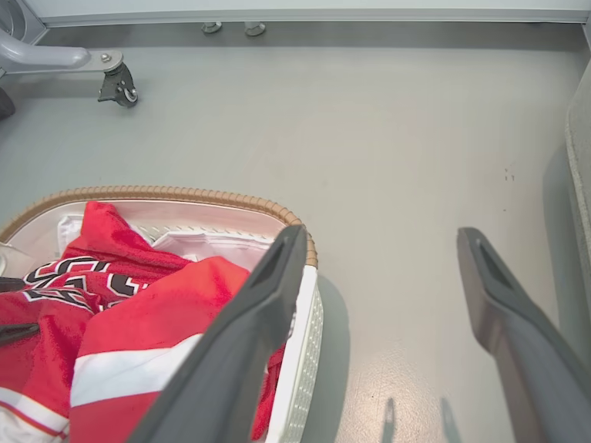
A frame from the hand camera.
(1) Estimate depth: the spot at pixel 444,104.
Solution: 524 millimetres.
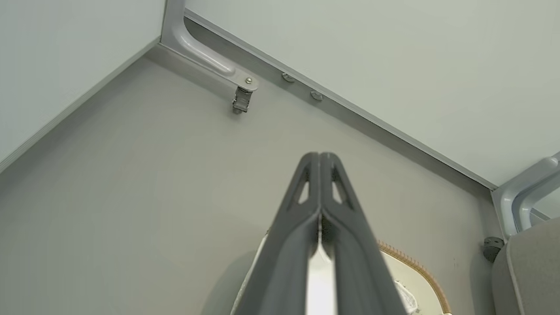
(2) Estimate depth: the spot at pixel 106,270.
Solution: 451 millimetres.
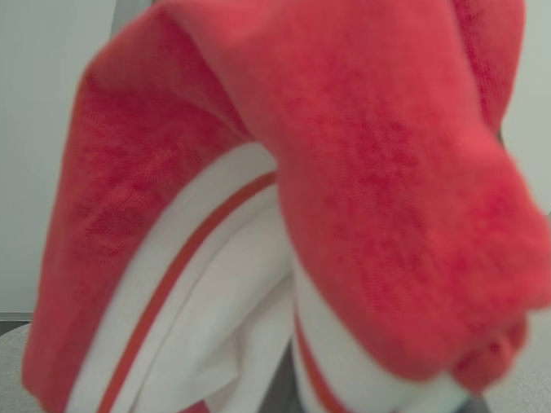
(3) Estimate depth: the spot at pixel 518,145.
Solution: 795 millimetres.
